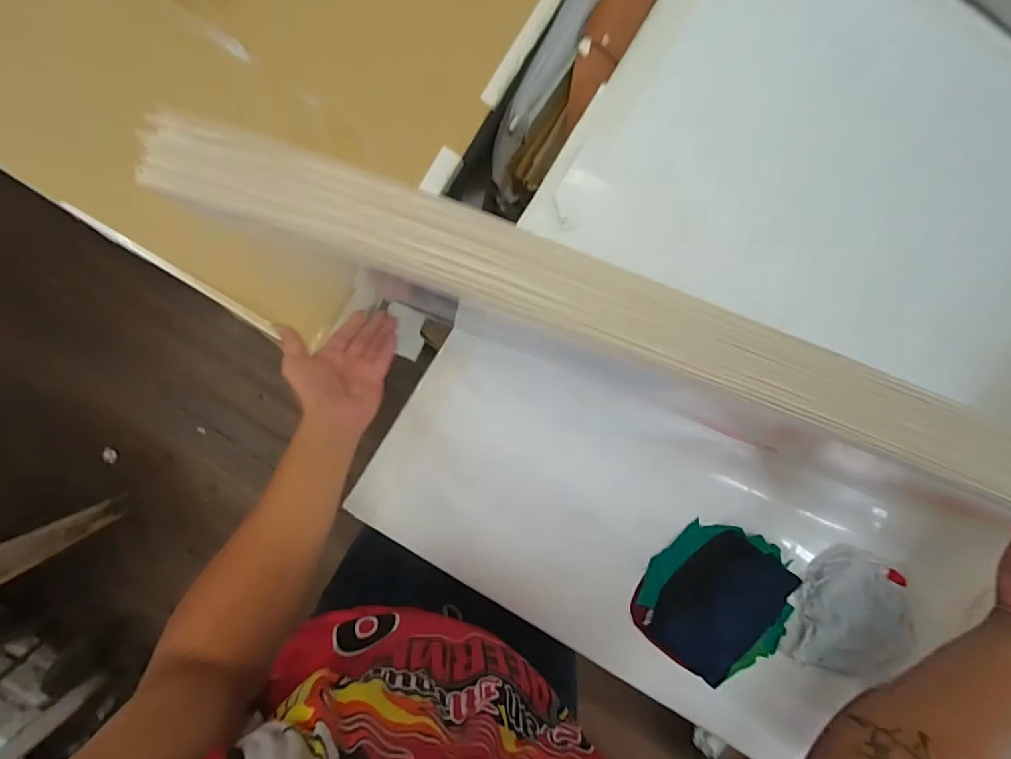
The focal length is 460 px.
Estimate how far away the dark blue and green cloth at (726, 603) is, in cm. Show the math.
Opposite edges: (649, 560), (778, 647)
Real size ≈ 18.3 cm
Size in pixels = √((778 − 649)² + (647 − 560)²) = 156 px
Depth = focal length × real size / size in pixels = 460 × 18.3 / 156 = 54.0 cm
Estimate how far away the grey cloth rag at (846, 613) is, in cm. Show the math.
Opposite edges: (793, 600), (914, 637)
Real size ≈ 14.9 cm
Size in pixels = √((914 − 793)² + (637 − 600)²) = 127 px
Depth = focal length × real size / size in pixels = 460 × 14.9 / 127 = 54.0 cm
